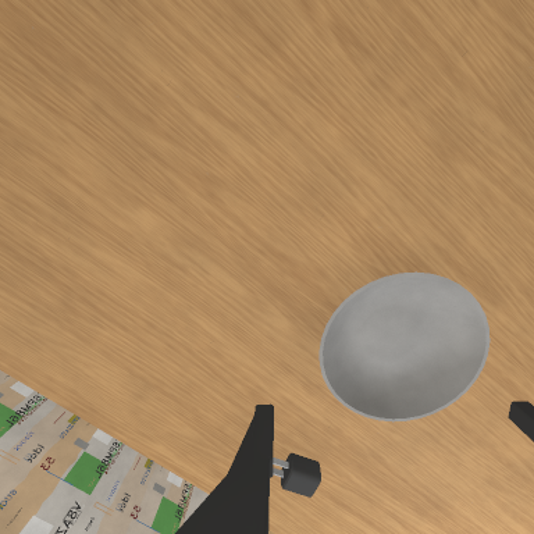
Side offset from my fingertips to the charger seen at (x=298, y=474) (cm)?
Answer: left: 2.6
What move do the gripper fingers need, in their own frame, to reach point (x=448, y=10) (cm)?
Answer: right: 7.2, up: 21.0, forward: 13.4
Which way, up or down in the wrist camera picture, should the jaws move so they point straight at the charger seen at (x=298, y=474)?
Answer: down
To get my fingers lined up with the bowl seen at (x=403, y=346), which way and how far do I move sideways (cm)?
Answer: right: 7.1
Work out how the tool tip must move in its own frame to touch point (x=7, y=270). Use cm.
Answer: left: 28.1, up: 2.2, forward: 14.5
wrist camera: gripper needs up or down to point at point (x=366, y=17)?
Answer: up
